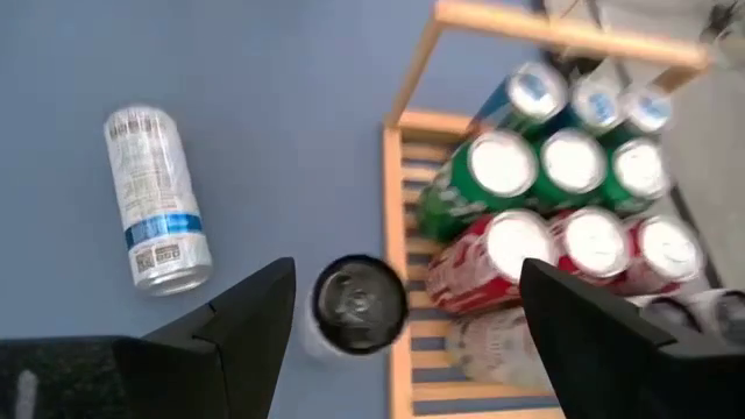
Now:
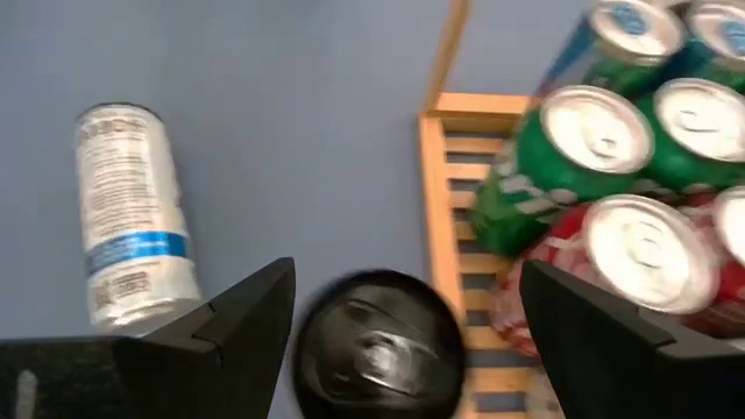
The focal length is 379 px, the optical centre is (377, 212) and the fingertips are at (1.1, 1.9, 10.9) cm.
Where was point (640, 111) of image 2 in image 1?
[534, 150]
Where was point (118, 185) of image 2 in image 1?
[148, 176]
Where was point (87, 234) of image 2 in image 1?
[127, 213]
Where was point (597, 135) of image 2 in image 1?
[502, 169]
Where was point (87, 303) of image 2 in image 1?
[131, 267]
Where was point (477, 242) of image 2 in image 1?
[420, 230]
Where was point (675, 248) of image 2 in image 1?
[540, 247]
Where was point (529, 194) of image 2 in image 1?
[455, 204]
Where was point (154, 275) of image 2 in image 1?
[181, 247]
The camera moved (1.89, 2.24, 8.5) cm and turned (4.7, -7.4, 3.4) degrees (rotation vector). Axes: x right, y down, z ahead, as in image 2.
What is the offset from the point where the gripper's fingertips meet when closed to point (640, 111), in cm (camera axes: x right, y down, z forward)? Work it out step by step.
In image 1: (534, 150)
Lens distortion: small
With the camera's turn undone = (534, 150) rotated by (-4.7, 7.4, -3.4) degrees = (589, 167)
Disparity in y = 167 - 111 = 56 px
Pixels from centre = 167 - 212 = -45 px
Depth = (focal length * move down - pixels from centre * move ahead) / disparity = (379 * 2.24 - (-45) * 8.5) / 56 = (848.96 - (-382.5)) / 56 = 1231.46 / 56 = 22.0 cm
Right of the camera ~ 15.5 cm
Down from the camera ~ -6.0 cm
Offset = (right, down, depth) - fingertips = (15.5, -6.0, 22.0) - (1.1, 1.9, 10.9) = (14.4, -7.9, 11.1) cm
Between the fingers? no
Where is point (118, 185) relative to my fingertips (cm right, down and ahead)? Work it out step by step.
In image 1: (148, 176)
Lens distortion: small
With the camera's turn undone = (148, 176) rotated by (-4.7, 7.4, -3.4) degrees = (210, 220)
Disparity in x = 210 - 118 = 92 px
Pixels from centre = 210 - 377 = -167 px
Depth = (focal length * move right - pixels from centre * move ahead) / disparity = (379 * 1.89 - (-167) * 8.5) / 92 = (716.31 - (-1419.5)) / 92 = 2135.81 / 92 = 23.2 cm
Right of the camera ~ -16.0 cm
Down from the camera ~ -1.7 cm
Offset = (right, down, depth) - fingertips = (-16.0, -1.7, 23.2) - (1.1, 1.9, 10.9) = (-17.1, -3.6, 12.3) cm
Between the fingers? no
